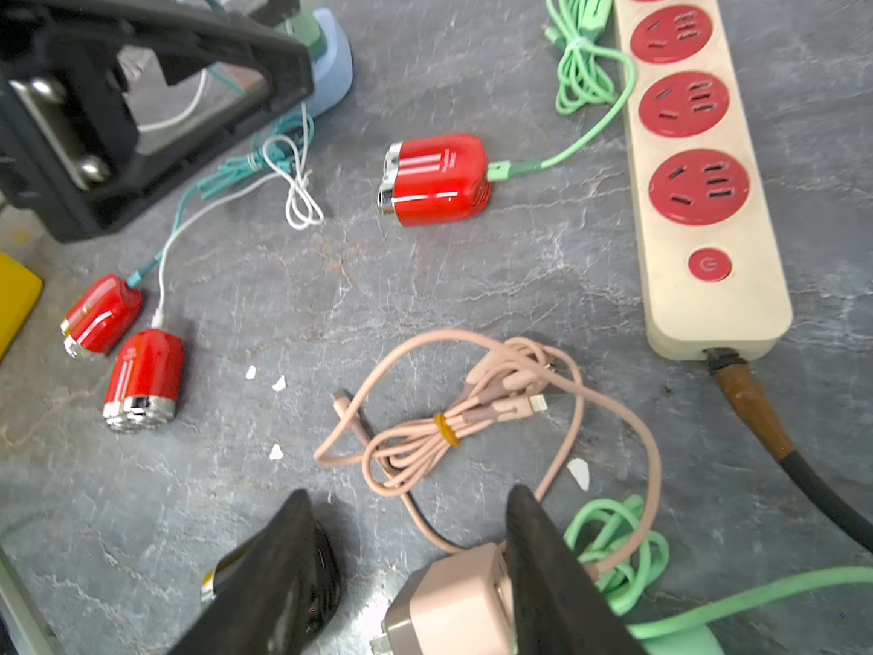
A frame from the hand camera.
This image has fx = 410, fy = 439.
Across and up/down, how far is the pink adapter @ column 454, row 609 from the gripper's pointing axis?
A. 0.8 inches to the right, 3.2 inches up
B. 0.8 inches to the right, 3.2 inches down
B. 0.8 inches to the right, 3.2 inches down
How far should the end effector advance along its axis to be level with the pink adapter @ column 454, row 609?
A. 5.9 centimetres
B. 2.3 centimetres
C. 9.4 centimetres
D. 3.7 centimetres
B. 2.3 centimetres
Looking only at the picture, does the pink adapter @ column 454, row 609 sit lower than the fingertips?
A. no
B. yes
B. yes
